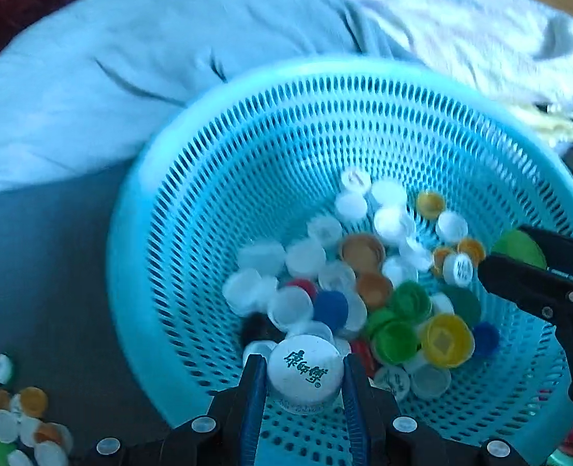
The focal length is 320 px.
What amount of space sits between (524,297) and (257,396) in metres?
0.107

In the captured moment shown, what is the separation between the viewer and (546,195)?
0.696 feet

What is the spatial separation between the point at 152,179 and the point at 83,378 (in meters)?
0.188

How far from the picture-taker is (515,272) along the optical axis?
0.337 feet

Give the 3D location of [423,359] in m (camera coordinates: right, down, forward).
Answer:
(0.100, 0.090, 0.204)

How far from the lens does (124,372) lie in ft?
0.750

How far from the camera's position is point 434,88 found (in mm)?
270

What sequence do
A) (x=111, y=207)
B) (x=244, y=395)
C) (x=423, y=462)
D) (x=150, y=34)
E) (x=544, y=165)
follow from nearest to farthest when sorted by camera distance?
(x=423, y=462)
(x=244, y=395)
(x=544, y=165)
(x=111, y=207)
(x=150, y=34)

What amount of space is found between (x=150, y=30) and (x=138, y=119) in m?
0.210

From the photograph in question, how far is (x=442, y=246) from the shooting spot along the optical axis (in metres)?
0.275

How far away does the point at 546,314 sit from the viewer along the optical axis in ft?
0.284

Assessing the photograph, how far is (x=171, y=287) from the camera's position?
19.5cm

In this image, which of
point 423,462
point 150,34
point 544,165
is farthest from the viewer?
point 150,34

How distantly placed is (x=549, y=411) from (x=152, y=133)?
46.4 centimetres

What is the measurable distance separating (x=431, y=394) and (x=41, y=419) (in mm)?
349

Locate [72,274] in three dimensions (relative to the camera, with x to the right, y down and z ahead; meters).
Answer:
(-0.235, 0.035, 0.289)

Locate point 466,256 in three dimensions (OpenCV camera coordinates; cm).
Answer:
(16.0, 1.6, 25.3)

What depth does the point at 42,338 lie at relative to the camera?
0.244 meters

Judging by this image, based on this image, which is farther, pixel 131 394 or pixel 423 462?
pixel 131 394

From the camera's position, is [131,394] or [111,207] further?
[111,207]

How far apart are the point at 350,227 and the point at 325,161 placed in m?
0.083

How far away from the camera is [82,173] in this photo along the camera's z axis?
375 mm

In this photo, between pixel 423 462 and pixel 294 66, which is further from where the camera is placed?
pixel 294 66
